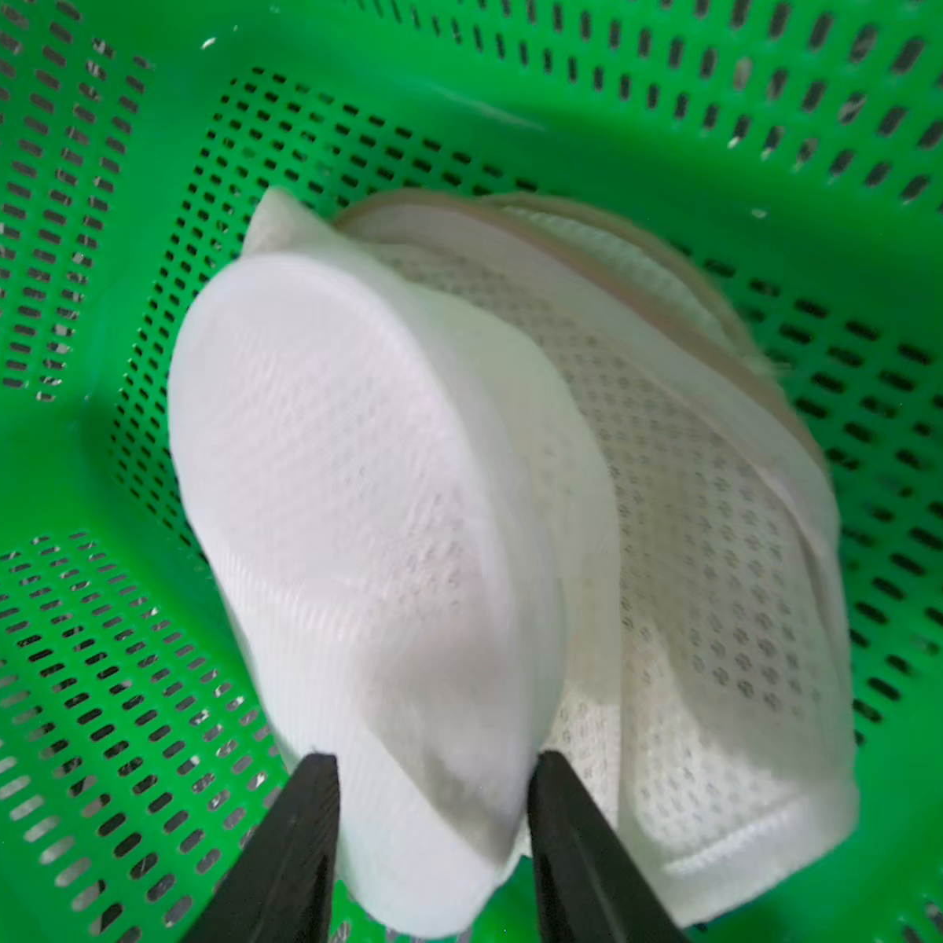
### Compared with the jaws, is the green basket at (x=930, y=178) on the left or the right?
To center on the green basket at (x=930, y=178), the arm must translate right.

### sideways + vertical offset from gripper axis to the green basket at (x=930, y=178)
The sideways and vertical offset from the gripper's axis to the green basket at (x=930, y=178) is 9.8 cm to the right and 9.1 cm up.

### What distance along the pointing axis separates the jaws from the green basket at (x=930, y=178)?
The axial distance from the jaws to the green basket at (x=930, y=178) is 5.8 cm.

